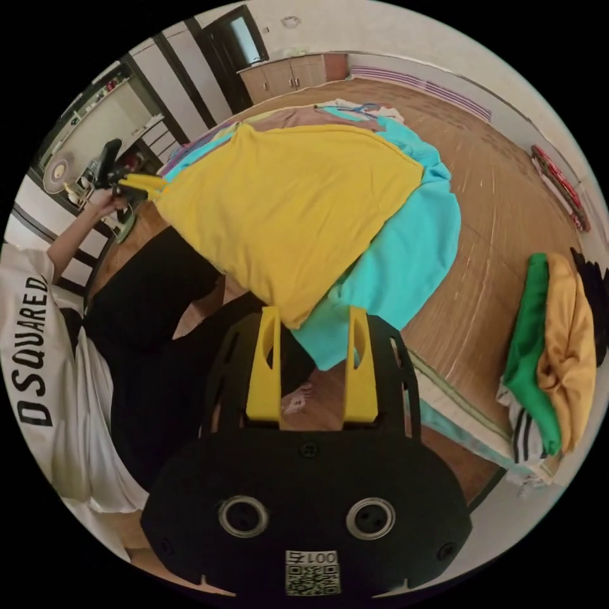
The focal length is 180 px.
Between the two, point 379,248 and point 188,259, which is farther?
point 188,259

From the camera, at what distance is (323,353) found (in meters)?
0.21

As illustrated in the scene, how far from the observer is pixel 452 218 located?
0.649ft

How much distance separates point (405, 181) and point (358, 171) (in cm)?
8.0

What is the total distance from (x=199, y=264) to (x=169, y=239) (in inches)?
4.06

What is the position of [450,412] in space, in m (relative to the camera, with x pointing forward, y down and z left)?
(0.188, 0.150, -0.212)

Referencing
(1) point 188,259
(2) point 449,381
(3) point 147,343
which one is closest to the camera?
(2) point 449,381

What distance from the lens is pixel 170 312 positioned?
33.2 centimetres

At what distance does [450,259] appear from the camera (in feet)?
0.70

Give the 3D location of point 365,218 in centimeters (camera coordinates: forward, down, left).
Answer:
(21.3, -12.3, -7.7)

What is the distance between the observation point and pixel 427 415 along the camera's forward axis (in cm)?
20.2

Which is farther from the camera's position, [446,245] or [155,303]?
[155,303]

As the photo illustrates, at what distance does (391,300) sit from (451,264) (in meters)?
0.13

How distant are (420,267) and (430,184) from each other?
0.547ft

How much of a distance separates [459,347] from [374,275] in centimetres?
16.9

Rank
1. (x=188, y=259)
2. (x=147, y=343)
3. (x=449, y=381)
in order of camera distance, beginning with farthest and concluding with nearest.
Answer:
1. (x=188, y=259)
2. (x=147, y=343)
3. (x=449, y=381)

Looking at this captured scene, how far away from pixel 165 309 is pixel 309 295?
0.33m

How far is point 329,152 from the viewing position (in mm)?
227

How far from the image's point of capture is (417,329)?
0.705ft

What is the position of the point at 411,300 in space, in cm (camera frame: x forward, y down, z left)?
(21.1, -1.5, -13.7)

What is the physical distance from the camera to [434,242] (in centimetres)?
21.6

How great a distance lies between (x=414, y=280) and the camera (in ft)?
0.70

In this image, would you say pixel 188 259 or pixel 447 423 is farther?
pixel 188 259
